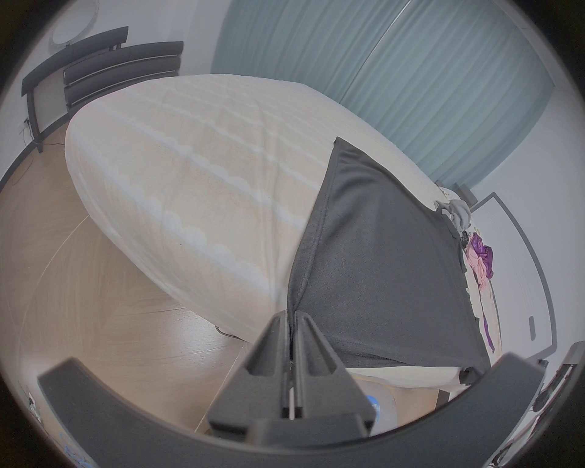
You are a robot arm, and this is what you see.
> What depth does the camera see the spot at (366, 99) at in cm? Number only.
109
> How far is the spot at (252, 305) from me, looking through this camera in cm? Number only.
13
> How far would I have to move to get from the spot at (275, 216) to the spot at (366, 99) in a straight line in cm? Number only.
167
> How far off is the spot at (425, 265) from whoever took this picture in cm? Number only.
23
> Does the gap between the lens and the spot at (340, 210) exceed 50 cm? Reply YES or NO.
NO.
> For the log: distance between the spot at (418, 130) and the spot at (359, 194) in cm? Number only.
163
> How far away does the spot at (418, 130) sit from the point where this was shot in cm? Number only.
107
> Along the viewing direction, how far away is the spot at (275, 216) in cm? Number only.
17
